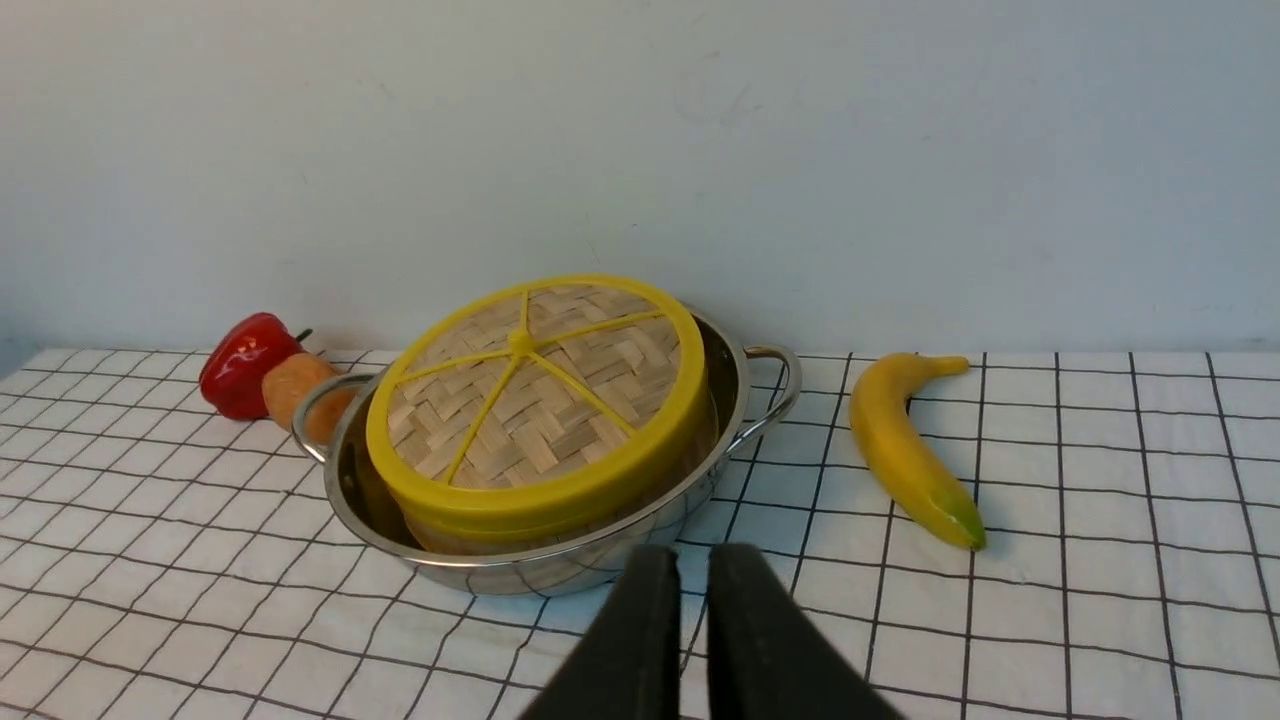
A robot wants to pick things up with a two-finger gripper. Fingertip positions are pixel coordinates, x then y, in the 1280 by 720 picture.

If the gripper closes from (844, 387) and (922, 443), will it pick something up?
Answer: No

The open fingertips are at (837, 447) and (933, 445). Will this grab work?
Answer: No

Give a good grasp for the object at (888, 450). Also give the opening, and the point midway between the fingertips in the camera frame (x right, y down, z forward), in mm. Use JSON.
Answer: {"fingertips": [[851, 477], [958, 471]], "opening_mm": 65, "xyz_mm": [154, 62, 574]}

